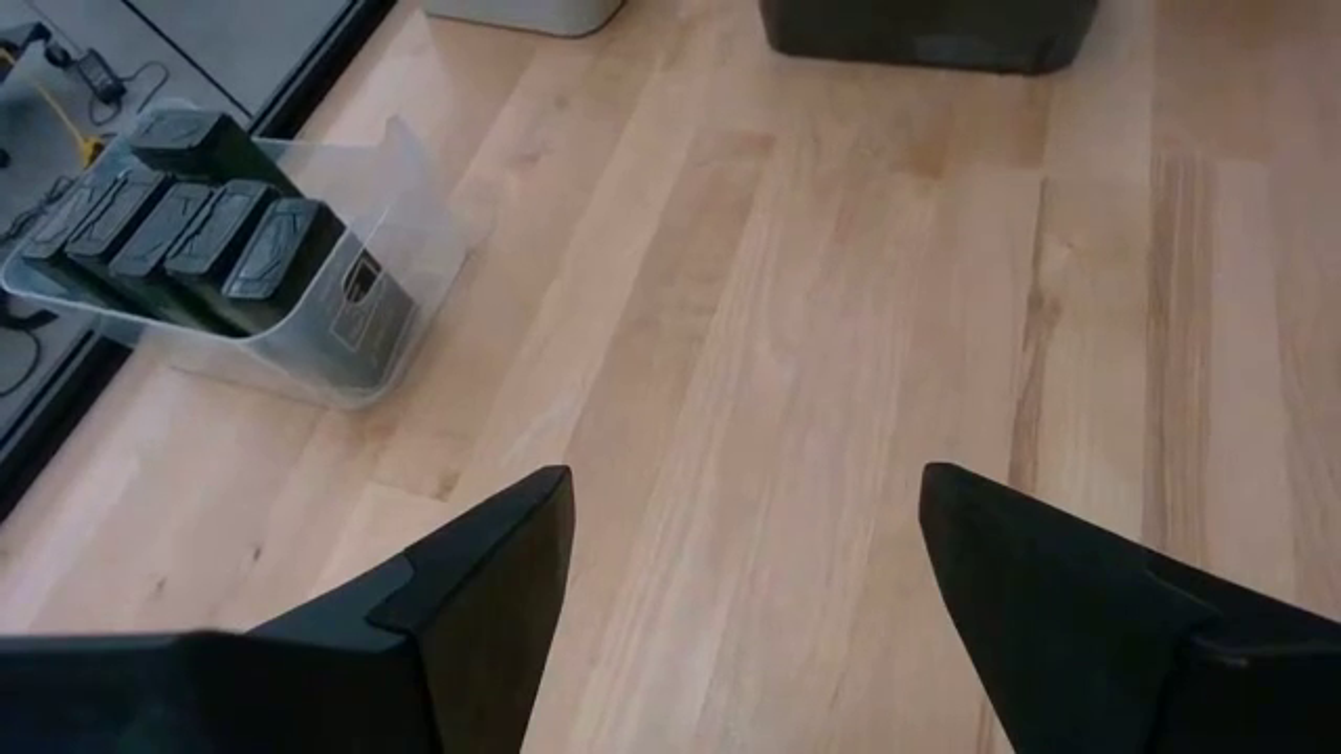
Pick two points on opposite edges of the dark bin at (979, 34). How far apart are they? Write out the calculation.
Actual size: about 16.5 cm
Edges: (770, 37), (1082, 37)
Apparent size = 1082 - 770 = 312 px
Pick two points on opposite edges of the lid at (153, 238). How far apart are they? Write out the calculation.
Actual size: about 5.3 cm
Edges: (126, 274), (195, 185)
Apparent size = sqrt((195 - 126)^2 + (274 - 185)^2) = 113 px
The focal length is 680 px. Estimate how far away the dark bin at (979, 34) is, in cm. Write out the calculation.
Distance from the camera = focal length * actual size / apparent size = 680 * 16.5 / 312 = 36.0 cm
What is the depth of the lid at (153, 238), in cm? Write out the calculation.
Distance from the camera = focal length * actual size / apparent size = 680 * 5.3 / 113 = 31.9 cm
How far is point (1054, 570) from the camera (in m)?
0.071
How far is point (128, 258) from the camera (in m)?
0.312
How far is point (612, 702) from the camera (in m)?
0.258
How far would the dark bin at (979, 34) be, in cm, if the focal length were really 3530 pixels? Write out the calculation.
Distance from the camera = focal length * actual size / apparent size = 3530 * 16.5 / 312 = 186.7 cm
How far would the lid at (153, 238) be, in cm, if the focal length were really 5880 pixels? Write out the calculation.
Distance from the camera = focal length * actual size / apparent size = 5880 * 5.3 / 113 = 275.8 cm
